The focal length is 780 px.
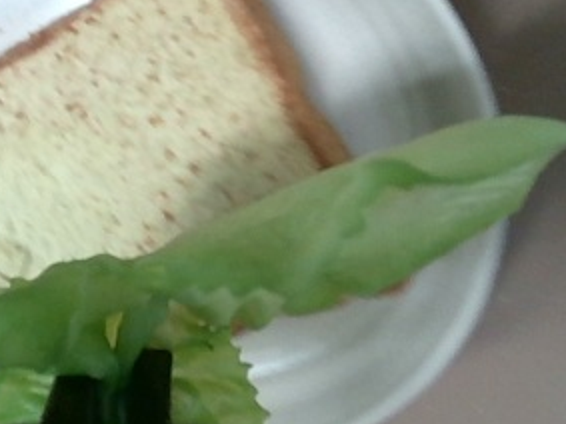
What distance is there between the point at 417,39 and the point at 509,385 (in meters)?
0.120

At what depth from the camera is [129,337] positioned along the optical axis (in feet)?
0.486

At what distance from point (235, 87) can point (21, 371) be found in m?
0.092

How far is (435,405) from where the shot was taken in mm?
268

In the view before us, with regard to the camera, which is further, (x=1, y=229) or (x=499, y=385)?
(x=499, y=385)

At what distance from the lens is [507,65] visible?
0.212 meters

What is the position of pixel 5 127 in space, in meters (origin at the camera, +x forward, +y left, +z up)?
(0.221, 0.083, 0.025)

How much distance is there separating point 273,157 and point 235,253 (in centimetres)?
6.5

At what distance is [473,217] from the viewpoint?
16.6cm

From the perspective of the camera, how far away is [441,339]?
0.753ft

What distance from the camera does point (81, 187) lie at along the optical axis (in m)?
0.226

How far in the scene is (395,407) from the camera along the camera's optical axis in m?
0.240

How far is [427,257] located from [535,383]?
111 mm

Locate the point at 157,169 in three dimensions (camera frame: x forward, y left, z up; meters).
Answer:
(0.219, 0.036, 0.012)

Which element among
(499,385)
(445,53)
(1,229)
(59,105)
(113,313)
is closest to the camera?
(113,313)

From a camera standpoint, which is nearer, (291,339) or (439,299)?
(439,299)

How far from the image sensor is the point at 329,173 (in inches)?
6.30
